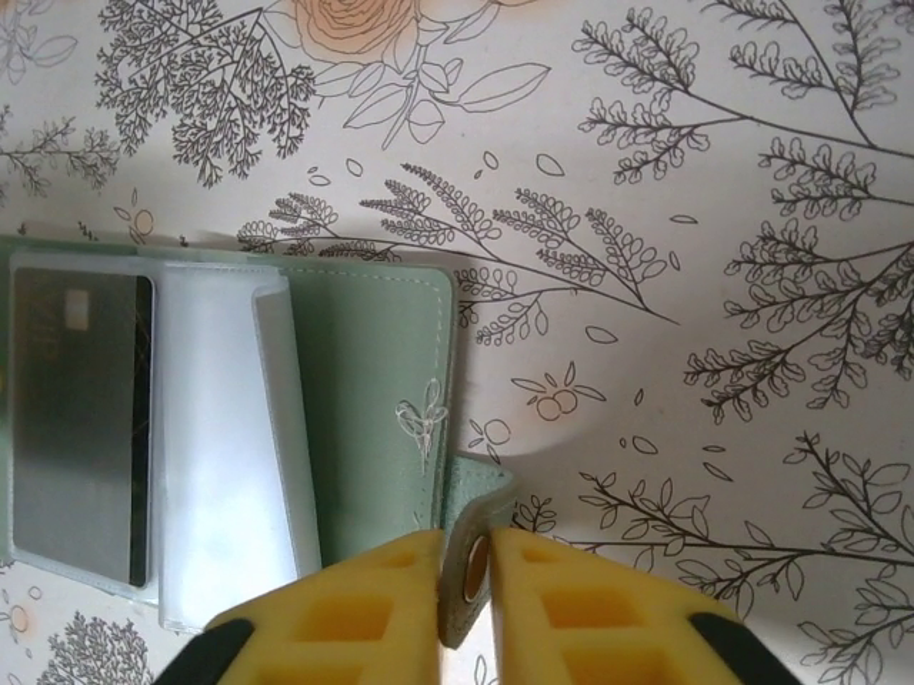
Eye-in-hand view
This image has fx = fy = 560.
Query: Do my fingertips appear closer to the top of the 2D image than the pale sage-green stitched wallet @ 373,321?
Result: No.
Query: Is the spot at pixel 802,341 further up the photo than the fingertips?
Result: Yes.
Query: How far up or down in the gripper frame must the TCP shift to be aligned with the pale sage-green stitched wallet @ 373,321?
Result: Move 21 mm up.
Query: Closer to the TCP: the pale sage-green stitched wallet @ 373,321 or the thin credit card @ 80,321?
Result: The nearer one: the pale sage-green stitched wallet.
